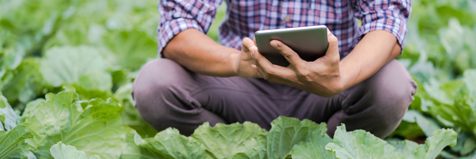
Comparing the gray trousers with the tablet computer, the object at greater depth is the gray trousers.
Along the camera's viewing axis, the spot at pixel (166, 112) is 1.41m out.
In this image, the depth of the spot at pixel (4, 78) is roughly 1.70m.
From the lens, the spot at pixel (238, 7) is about 1.53m away.
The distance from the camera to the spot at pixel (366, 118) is 1.41m.
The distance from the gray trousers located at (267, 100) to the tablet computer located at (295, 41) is 0.43m.
